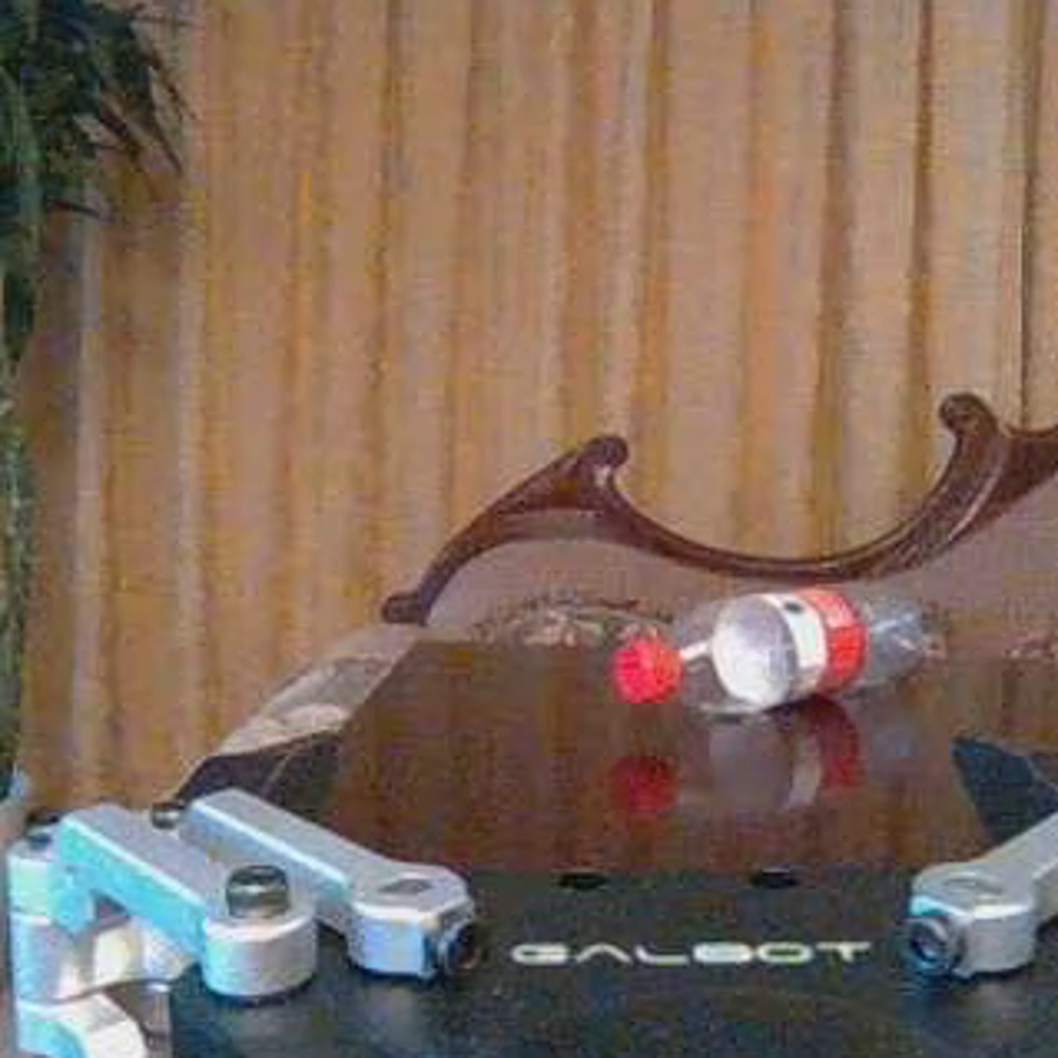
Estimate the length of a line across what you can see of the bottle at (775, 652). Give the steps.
Actual size ≈ 5.9 cm
Opposite edges: (763, 593), (785, 700)
Apparent size = √((785 − 763)² + (700 − 593)²) = 109 px
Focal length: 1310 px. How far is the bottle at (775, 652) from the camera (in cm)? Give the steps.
Depth = focal length × actual size / apparent size = 1310 × 5.9 / 109 = 70.9 cm
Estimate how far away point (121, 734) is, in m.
2.63
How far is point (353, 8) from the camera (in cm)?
254.8
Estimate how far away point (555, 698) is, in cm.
72.8
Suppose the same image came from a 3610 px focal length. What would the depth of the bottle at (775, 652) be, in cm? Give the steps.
Depth = focal length × actual size / apparent size = 3610 × 5.9 / 109 = 195.4 cm
